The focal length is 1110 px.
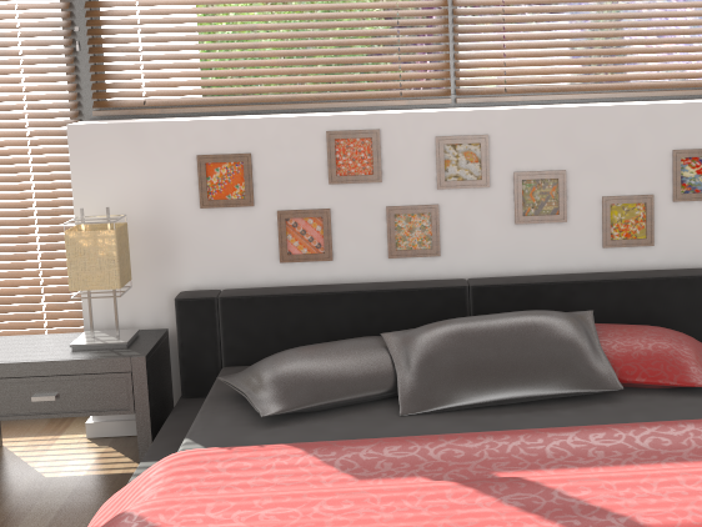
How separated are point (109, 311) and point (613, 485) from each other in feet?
7.54

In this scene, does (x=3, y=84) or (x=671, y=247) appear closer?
(x=671, y=247)

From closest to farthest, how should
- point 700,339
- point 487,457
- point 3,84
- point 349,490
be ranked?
point 349,490 < point 487,457 < point 700,339 < point 3,84

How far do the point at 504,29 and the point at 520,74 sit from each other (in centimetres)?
20

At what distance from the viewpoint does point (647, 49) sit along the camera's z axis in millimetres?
4348

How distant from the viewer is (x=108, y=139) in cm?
420

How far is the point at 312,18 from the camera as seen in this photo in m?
4.36

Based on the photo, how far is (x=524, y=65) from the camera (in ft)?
14.3

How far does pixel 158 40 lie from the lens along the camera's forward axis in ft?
14.4

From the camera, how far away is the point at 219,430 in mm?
3416

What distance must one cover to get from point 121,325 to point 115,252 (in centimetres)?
45

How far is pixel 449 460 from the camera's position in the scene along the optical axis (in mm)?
2958

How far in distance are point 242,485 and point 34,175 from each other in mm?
2115

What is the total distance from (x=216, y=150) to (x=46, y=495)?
1345mm

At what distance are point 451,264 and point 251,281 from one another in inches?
30.1

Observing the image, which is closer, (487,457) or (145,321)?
(487,457)

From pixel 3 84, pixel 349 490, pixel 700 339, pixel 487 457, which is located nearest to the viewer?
pixel 349 490

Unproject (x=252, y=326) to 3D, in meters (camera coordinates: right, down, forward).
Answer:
(-0.35, 0.23, 4.12)

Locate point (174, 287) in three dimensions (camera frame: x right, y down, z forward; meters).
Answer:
(-0.66, 0.09, 4.29)

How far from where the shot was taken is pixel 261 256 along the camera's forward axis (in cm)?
426

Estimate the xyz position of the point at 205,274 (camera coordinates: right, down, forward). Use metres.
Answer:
(-0.55, 0.04, 4.28)

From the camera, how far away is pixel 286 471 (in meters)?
2.96

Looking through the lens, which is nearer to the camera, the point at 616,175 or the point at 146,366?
the point at 146,366
